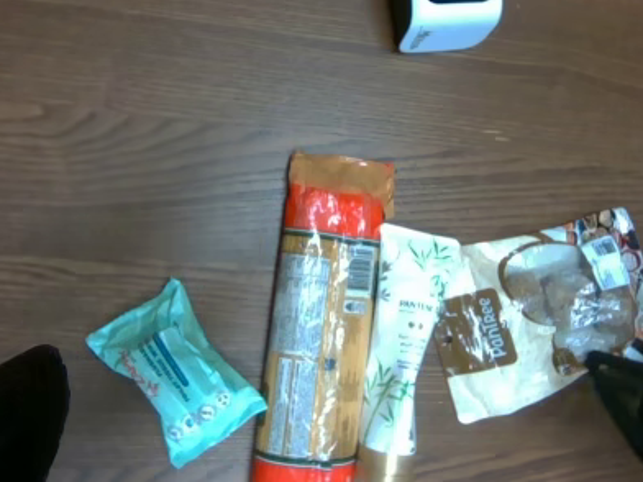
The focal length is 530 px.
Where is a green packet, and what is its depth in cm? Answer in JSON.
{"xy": [153, 348], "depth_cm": 40.4}
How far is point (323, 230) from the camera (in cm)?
45.4
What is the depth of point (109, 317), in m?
0.432
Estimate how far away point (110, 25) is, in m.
0.458
